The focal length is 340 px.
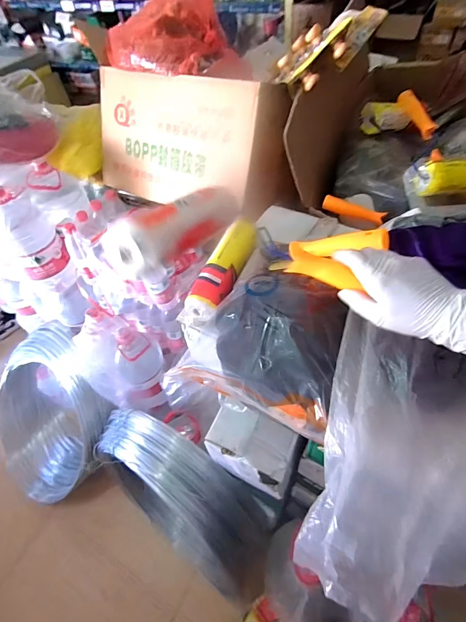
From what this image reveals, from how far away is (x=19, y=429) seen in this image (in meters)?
1.376

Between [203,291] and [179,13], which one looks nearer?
[203,291]

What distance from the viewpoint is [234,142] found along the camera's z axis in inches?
30.69

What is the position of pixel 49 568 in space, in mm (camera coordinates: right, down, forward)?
(-679, 949, 1255)

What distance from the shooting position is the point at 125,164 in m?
0.984

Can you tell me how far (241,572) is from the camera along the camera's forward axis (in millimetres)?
847

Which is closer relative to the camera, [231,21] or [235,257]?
[235,257]

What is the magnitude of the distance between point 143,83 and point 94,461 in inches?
45.44

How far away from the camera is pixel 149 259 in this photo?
0.366m

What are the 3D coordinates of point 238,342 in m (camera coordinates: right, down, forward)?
(0.008, 0.046, 0.495)

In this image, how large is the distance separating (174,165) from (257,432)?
69.6cm

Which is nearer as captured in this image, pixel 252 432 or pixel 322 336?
pixel 322 336

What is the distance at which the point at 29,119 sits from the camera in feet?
3.205

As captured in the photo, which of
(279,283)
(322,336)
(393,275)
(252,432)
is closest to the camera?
(393,275)

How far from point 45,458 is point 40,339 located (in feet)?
1.645

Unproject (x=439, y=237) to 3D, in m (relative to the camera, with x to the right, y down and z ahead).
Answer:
(0.283, -0.100, 0.465)

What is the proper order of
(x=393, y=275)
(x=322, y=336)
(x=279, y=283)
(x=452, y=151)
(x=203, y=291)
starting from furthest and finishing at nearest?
(x=452, y=151)
(x=203, y=291)
(x=279, y=283)
(x=322, y=336)
(x=393, y=275)

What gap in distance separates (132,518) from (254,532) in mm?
689

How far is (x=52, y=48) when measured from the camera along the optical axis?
6.771 feet

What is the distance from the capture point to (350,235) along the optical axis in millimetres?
509

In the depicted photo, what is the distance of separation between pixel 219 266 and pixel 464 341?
15.93 inches

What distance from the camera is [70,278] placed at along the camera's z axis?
1.071 m

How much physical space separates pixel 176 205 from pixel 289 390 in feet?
0.911
